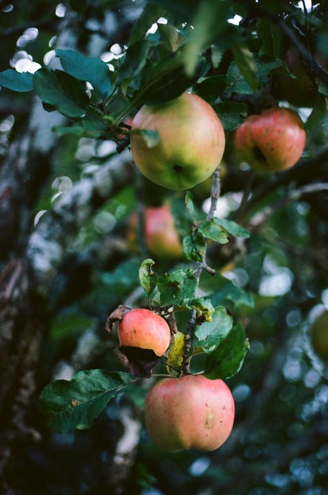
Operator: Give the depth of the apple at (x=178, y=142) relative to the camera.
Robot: 21.4 inches
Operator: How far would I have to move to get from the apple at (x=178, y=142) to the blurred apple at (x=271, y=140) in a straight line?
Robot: 5.8 inches
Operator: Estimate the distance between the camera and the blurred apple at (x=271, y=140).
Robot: 26.0 inches
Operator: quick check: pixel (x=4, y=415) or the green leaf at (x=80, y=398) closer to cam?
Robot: the green leaf at (x=80, y=398)
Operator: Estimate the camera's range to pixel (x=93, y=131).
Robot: 21.0 inches
